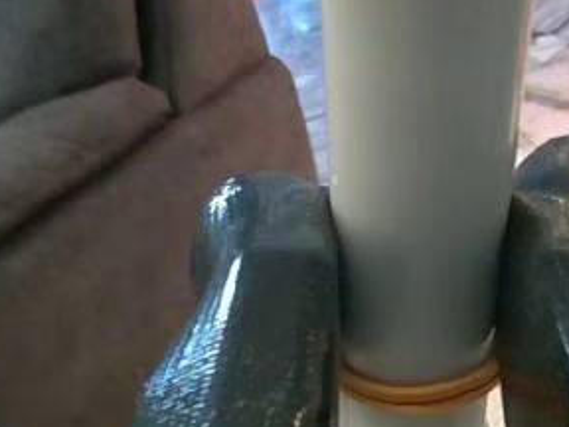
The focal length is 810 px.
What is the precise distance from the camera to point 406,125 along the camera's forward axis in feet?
0.247

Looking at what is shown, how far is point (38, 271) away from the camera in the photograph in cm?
92.5

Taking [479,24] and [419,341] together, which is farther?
[419,341]

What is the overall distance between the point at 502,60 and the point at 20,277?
0.900 m

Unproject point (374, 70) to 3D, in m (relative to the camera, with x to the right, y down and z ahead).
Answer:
(0.008, -0.013, 0.073)

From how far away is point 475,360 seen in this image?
3.74 inches

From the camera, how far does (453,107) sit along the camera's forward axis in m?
0.073

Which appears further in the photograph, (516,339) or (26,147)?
(26,147)

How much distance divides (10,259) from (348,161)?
0.878 metres

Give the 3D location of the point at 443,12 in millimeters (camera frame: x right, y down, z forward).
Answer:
(14, -17, 67)

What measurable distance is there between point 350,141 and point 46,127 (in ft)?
2.982

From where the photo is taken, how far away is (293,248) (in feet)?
0.264

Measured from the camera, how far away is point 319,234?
0.084 meters

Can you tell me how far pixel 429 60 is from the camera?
2.77 inches

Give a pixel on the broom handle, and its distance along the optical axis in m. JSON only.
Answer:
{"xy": [415, 74], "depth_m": 0.072}

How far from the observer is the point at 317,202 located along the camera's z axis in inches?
3.52
